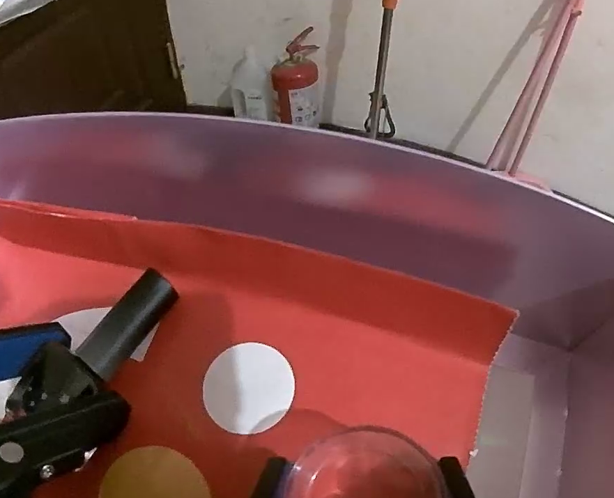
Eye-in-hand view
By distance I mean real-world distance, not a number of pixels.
how far is it the spot at pixel (208,221) to the spot at pixel (286,428) Answer: My estimate is 7.5 cm.
What depth does the camera see the spot at pixel (286,428) at? Answer: Around 12.5 cm.
How far is the spot at pixel (469,150) beyond the spot at pixel (208,221) as seen from the camera? Answer: 100.8 cm.
Looking at this photo, what's the depth of the spot at pixel (88,91)? Answer: Depth: 99.2 cm.
Which sits closer to the camera, the spot at pixel (233,134) or the spot at pixel (596,221), in this frame? Answer: The spot at pixel (596,221) is closer.
Estimate the distance from the camera to the spot at pixel (252,415). Answer: 12.8 cm from the camera.
